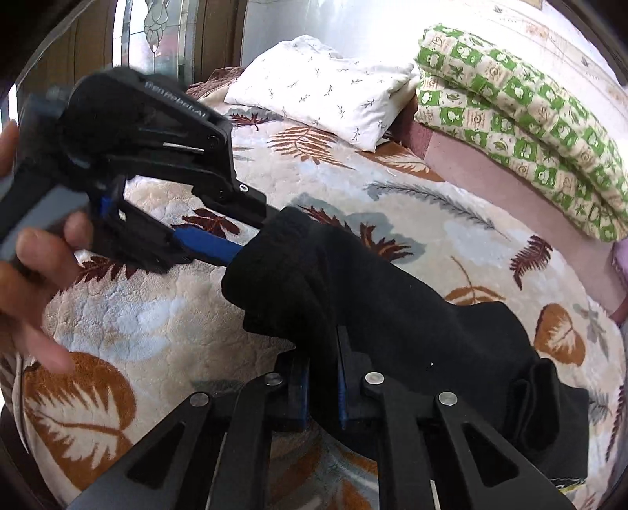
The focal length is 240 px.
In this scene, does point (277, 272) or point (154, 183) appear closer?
point (277, 272)

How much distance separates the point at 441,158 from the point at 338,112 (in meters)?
0.22

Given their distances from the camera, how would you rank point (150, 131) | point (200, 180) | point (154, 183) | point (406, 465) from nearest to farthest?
1. point (406, 465)
2. point (150, 131)
3. point (200, 180)
4. point (154, 183)

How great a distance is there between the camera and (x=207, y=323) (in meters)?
0.15

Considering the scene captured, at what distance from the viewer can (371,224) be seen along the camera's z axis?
0.26 metres

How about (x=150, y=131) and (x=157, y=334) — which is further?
(x=157, y=334)

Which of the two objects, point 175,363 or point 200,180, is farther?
point 175,363

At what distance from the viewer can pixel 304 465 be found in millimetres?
106

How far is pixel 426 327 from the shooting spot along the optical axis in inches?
5.56

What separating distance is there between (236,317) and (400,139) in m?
0.47

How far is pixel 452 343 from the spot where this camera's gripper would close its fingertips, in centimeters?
8.9

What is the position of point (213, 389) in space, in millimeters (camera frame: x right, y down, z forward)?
(-66, 74, 125)

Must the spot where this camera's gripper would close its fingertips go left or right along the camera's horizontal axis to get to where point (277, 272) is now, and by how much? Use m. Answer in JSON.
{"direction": "left", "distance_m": 0.020}

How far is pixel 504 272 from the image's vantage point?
0.815 feet

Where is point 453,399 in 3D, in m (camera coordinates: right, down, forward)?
(0.043, 0.042, 0.062)

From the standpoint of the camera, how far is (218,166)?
101 mm

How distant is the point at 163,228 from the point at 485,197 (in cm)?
50.8

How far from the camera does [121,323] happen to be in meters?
0.13

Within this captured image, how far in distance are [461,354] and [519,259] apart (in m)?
0.26

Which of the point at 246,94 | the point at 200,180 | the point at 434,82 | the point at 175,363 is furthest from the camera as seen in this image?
the point at 246,94

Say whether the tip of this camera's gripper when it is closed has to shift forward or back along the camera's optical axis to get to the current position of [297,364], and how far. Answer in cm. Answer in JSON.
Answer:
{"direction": "back", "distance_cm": 4.1}

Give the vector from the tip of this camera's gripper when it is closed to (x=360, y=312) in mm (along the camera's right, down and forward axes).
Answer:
(22, -12, 7)

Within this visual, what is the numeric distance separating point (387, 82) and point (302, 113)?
0.591 feet

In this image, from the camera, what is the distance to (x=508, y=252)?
28.3cm

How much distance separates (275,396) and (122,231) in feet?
0.44

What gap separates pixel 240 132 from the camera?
38.6 centimetres

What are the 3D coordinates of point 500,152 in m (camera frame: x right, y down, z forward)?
(0.304, -0.200, 0.287)
